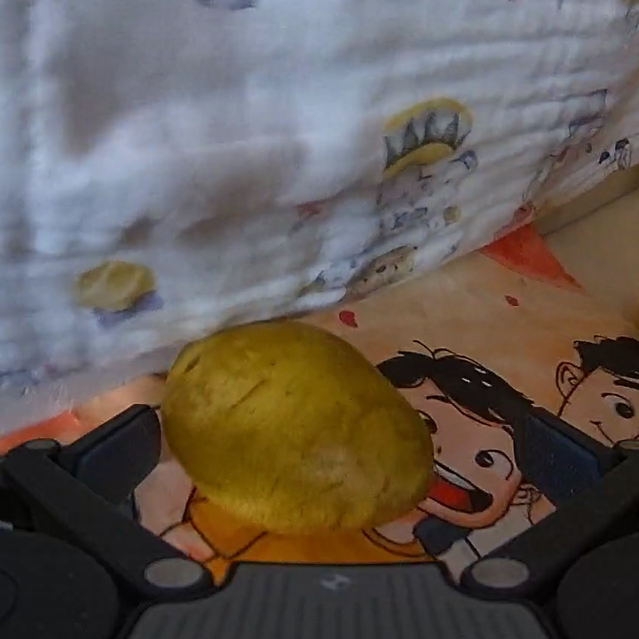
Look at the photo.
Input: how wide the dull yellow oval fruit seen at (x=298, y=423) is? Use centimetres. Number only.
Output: 6.3
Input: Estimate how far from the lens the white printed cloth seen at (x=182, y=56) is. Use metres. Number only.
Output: 0.076
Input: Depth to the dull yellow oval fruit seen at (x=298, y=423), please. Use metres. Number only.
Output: 0.116
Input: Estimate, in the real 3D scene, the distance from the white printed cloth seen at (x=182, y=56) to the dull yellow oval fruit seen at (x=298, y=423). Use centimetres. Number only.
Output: 7.7
